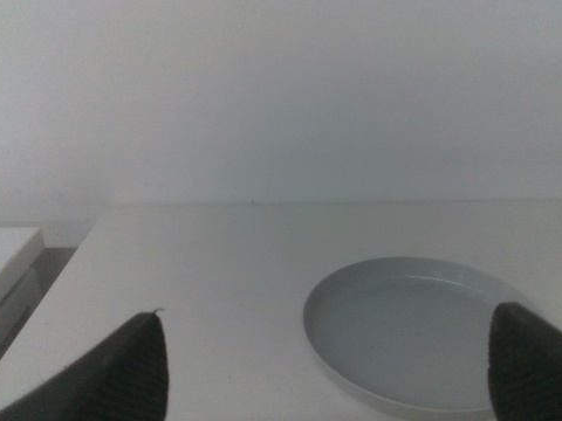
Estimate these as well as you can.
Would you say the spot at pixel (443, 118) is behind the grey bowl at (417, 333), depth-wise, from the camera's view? Yes.
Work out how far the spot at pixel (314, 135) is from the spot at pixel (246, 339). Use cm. 27.8 cm.
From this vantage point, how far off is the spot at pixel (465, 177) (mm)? 624 mm.
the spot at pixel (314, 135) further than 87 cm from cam No.
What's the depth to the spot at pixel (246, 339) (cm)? 40.7 cm.
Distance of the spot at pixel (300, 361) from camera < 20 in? Yes.
